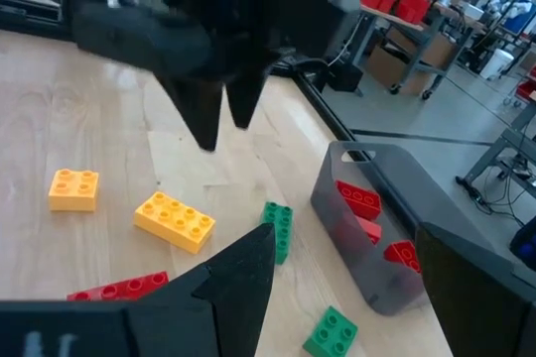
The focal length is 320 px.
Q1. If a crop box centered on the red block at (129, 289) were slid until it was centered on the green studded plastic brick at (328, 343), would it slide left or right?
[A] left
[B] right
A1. B

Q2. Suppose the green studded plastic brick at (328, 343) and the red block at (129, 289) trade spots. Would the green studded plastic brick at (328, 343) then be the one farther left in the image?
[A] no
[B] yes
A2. B

